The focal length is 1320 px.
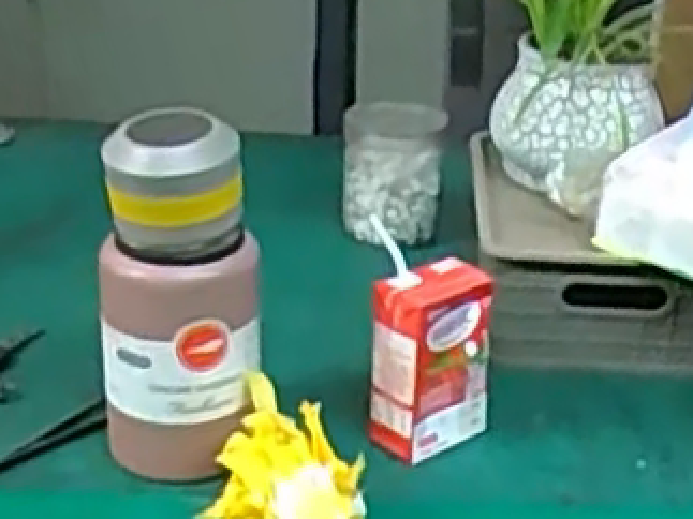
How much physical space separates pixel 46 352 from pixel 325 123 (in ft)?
1.784

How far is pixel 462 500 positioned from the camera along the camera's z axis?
758 millimetres

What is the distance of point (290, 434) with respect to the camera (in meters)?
0.742

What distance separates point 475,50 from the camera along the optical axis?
245.8 centimetres

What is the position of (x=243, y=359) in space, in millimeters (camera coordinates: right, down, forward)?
(-56, 55, 746)

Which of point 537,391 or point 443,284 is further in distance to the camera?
point 537,391

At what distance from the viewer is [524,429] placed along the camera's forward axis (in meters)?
0.822

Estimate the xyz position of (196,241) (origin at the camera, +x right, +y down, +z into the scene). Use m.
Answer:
(-0.079, -0.010, 0.709)

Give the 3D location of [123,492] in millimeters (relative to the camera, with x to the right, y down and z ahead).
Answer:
(-123, 129, 754)

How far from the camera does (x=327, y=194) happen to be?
3.708ft

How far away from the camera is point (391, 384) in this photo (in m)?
0.782

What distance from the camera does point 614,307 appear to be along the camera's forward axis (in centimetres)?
87.0

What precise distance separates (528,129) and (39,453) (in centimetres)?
39.3

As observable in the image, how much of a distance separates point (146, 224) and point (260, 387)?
0.372 feet

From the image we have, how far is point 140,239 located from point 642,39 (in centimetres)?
41.0

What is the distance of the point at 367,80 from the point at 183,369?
25.18 inches

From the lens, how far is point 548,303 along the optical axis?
0.874 metres

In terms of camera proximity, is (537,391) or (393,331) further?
(537,391)

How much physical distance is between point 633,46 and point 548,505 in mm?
348

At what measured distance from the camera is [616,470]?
78.1cm
